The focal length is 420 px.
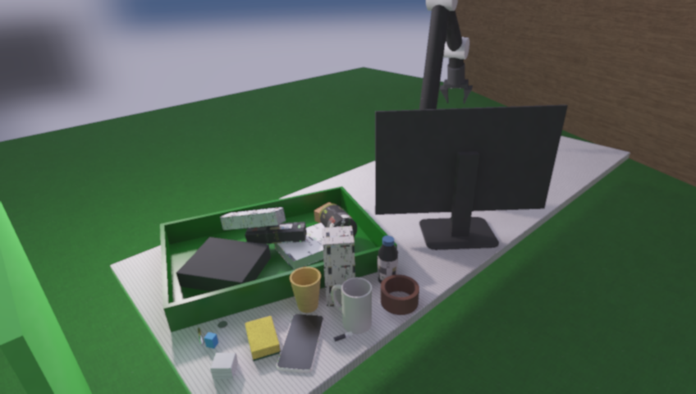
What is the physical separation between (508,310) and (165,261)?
1495 mm

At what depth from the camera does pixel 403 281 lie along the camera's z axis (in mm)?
1065

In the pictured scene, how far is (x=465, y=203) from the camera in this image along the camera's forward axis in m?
1.229

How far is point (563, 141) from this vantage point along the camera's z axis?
6.538 feet

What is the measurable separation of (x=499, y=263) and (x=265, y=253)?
1468mm

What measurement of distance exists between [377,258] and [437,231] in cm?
27.4

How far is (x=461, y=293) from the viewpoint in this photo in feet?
6.600

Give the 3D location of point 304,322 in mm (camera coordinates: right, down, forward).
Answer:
(-104, 297, 984)

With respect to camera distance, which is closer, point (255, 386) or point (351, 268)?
point (255, 386)

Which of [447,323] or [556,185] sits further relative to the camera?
[447,323]

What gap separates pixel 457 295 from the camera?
1.997 meters

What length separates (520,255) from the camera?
2265 millimetres

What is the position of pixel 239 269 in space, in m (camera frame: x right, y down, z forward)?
(-0.287, 0.192, 1.102)

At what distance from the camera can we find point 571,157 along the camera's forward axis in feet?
5.990

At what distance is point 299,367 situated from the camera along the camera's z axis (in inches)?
34.36

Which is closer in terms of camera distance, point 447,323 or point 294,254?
point 294,254

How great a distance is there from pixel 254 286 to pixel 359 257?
0.912 feet

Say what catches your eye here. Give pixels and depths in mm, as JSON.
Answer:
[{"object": "bottle", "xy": [387, 258], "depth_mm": 1063}, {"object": "box", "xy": [277, 233], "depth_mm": 1211}, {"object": "monitor", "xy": [464, 167], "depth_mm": 1174}, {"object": "cup", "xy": [306, 292], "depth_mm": 983}]
